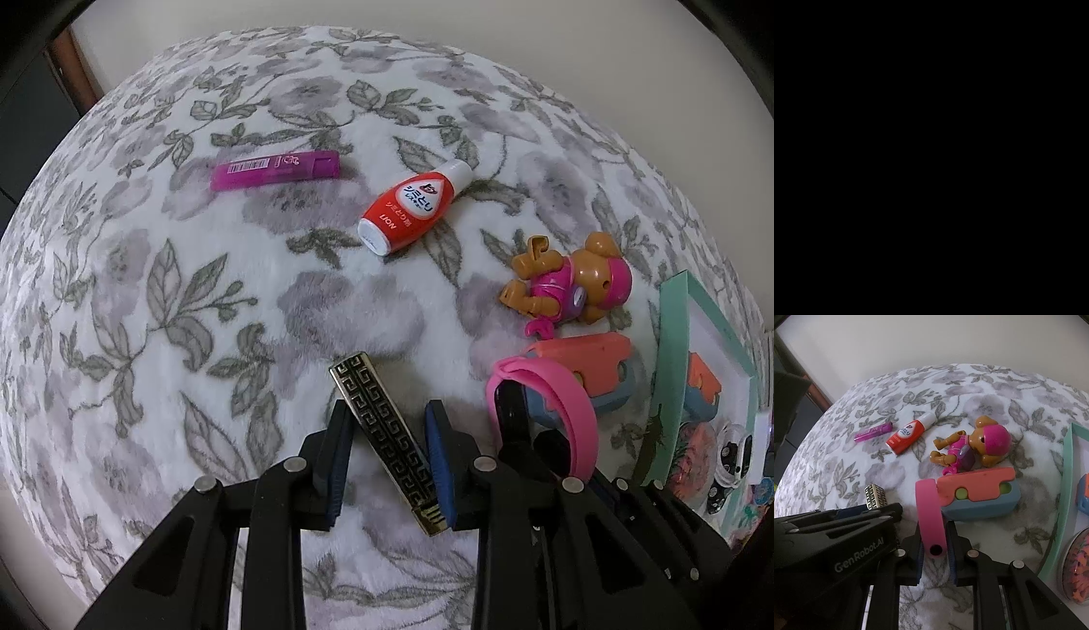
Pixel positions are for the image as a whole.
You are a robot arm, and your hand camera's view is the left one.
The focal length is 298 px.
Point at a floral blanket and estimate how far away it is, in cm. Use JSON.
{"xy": [194, 301], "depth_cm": 13.3}
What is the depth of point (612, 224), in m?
0.166
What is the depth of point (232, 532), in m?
0.062
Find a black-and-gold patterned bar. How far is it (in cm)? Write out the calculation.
Pixel: (385, 444)
Opposite edges: (377, 455), (412, 434)
Span in the image = √((412 − 377)² + (455 − 434)²) = 41 px
Physical span ≈ 1.6 cm
Depth = focal length × physical span ÷ span in the image = 298 × 1.6 ÷ 41 = 11.6 cm
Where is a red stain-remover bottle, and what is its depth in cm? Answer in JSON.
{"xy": [412, 209], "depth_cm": 13.2}
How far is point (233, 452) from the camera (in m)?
0.117
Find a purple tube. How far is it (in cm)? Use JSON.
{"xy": [275, 170], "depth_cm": 14.5}
